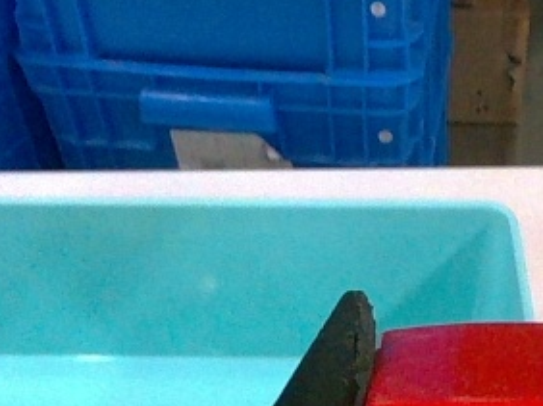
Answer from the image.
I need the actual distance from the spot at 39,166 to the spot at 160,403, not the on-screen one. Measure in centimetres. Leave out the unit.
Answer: 34.9
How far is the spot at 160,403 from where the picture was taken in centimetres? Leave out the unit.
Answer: 40.5
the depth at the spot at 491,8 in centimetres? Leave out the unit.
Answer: 93.3
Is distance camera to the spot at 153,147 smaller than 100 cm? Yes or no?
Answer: yes
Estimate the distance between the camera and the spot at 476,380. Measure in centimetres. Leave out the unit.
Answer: 8.0
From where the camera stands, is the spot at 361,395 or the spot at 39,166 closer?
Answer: spot at 361,395
